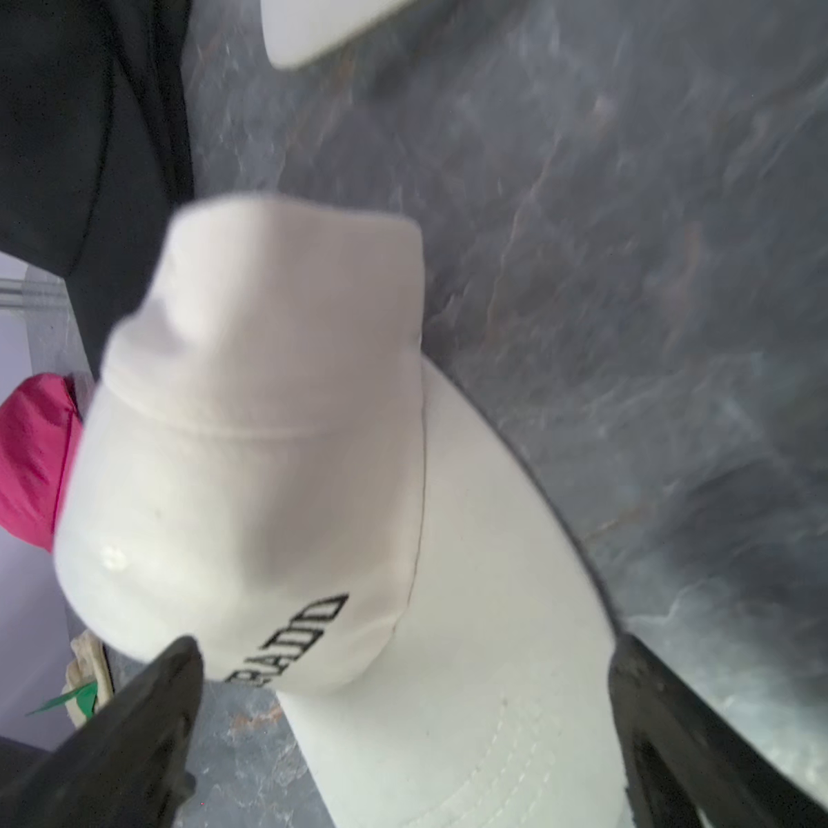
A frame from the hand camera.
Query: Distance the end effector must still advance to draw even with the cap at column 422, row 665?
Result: 4.1 centimetres
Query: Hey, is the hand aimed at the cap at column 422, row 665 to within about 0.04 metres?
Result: no
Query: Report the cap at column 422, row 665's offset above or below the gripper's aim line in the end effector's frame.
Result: down 5.7 centimetres
